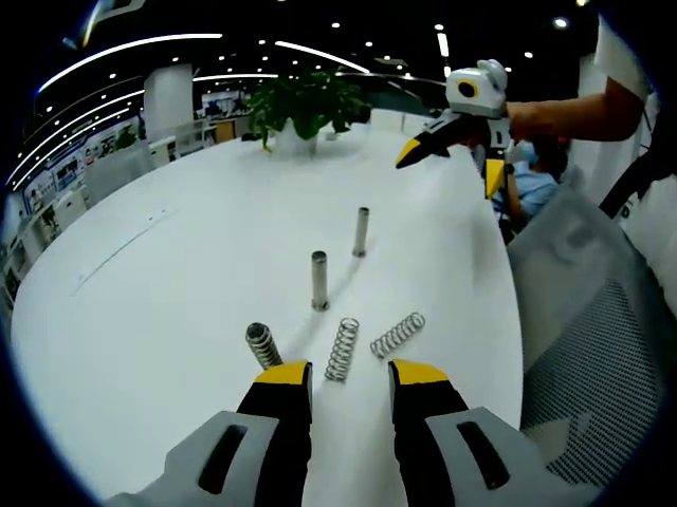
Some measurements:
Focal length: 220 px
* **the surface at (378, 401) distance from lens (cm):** 14
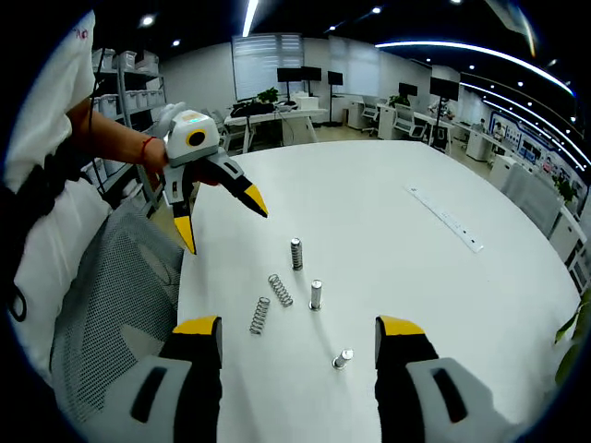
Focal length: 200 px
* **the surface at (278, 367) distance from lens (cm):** 19
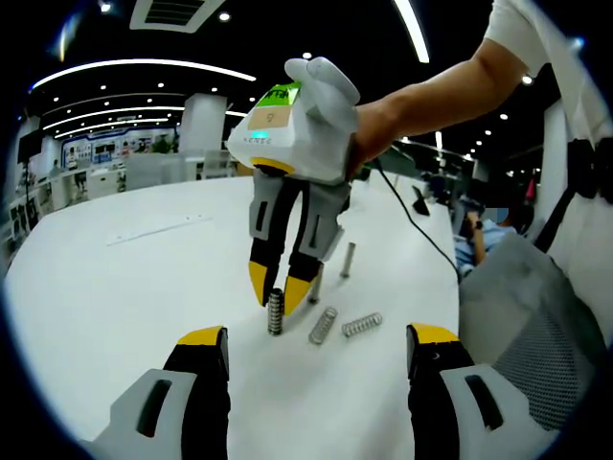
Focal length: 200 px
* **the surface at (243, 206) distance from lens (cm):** 61
